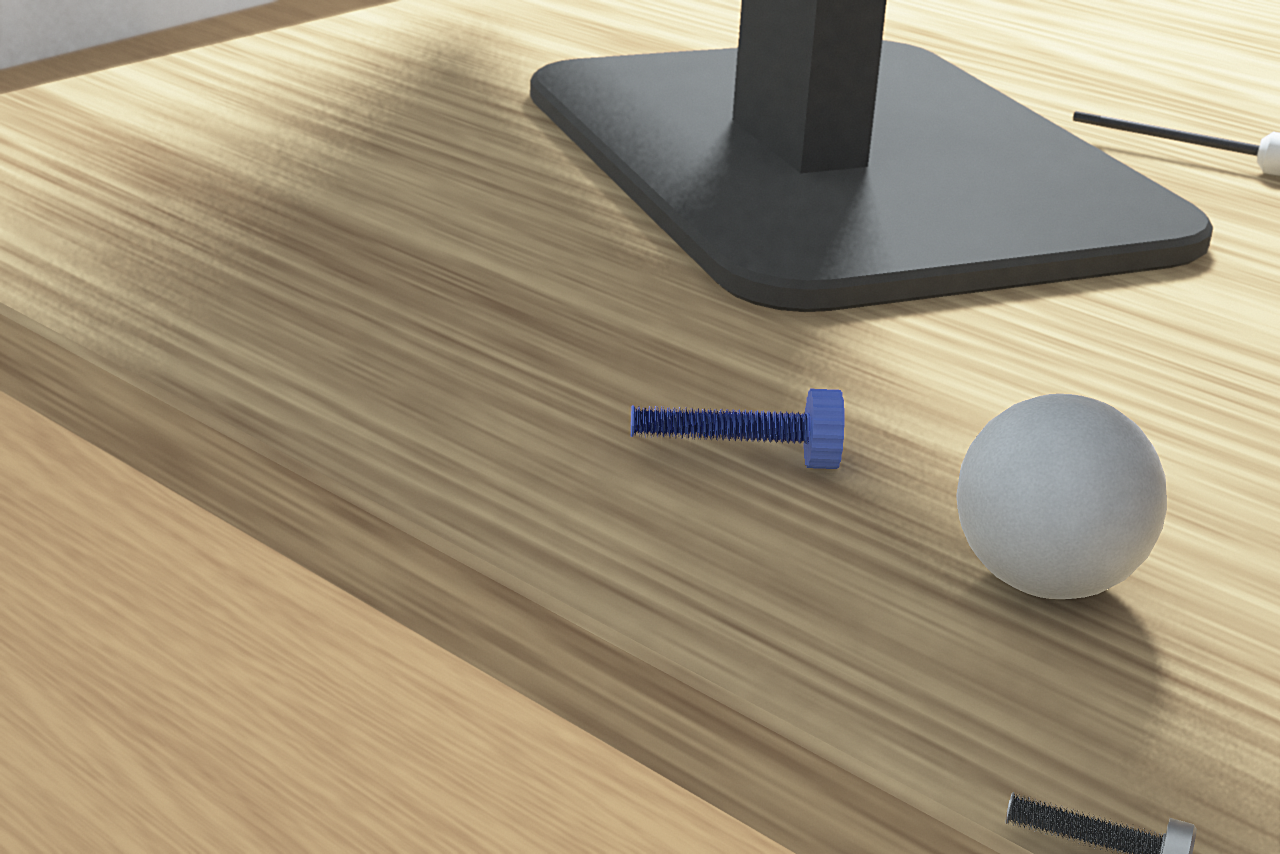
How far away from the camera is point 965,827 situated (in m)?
0.326

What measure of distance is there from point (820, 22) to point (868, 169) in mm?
55

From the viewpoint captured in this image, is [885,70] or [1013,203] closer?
[1013,203]

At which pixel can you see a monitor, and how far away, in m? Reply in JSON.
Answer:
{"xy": [843, 195], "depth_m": 0.573}

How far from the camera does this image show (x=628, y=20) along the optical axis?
0.774 metres

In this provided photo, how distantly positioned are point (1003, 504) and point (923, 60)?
14.78 inches

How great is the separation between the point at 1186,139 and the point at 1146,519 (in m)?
0.316

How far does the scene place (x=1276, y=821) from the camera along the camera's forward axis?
33.0 centimetres

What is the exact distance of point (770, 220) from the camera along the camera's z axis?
55.2 centimetres

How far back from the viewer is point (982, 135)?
63.2cm

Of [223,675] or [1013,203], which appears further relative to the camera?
[223,675]

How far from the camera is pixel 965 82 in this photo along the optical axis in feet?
2.249

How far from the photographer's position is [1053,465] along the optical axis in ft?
1.203

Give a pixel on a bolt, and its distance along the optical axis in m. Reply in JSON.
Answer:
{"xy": [1100, 830], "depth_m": 0.314}

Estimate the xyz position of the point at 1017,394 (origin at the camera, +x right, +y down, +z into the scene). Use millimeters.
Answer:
(100, -9, 478)

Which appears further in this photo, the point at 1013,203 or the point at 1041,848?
the point at 1013,203

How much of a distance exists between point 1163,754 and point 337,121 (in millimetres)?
401

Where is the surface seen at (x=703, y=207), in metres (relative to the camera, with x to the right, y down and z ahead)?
(0.020, -0.068, 0.558)

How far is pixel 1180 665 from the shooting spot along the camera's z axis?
37.2 cm
